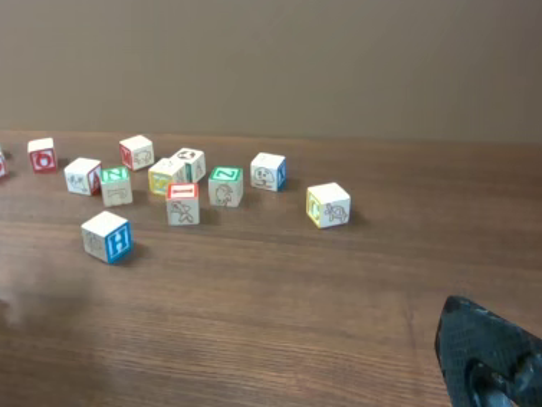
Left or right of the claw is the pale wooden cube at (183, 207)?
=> Left
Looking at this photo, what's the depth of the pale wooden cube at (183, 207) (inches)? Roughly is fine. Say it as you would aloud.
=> Eighteen inches
